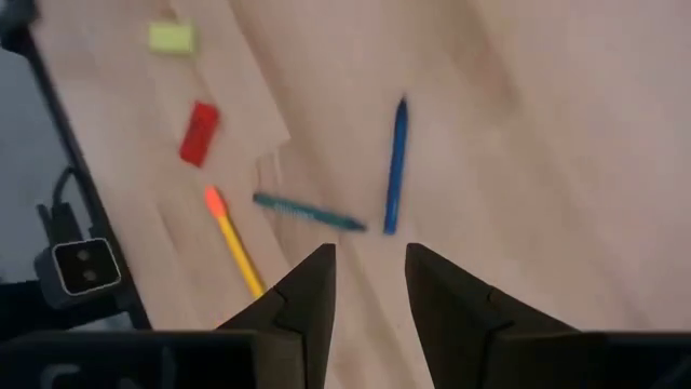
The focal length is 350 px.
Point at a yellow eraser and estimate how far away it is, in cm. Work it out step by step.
Location: (172, 39)
Endpoints: (172, 22), (172, 54)
Apparent span = 54 - 22 = 32 px
Physical span ≈ 2.5 cm
Distance = focal length * physical span / apparent span = 350 * 2.5 / 32 = 27.3 cm
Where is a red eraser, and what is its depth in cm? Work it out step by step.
Location: (199, 132)
Endpoints: (190, 163), (209, 104)
Apparent span = sqrt((209 - 190)^2 + (163 - 104)^2) = 62 px
Physical span ≈ 4.9 cm
Distance = focal length * physical span / apparent span = 350 * 4.9 / 62 = 27.7 cm
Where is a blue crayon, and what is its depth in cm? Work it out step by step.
Location: (394, 163)
Endpoints: (389, 235), (404, 96)
Apparent span = sqrt((404 - 389)^2 + (235 - 96)^2) = 140 px
Physical span ≈ 9.0 cm
Distance = focal length * physical span / apparent span = 350 * 9.0 / 140 = 22.5 cm
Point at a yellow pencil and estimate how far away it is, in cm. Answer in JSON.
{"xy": [233, 243], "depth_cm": 26.7}
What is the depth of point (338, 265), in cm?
24.5
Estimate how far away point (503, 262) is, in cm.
21.2
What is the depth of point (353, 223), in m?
0.238
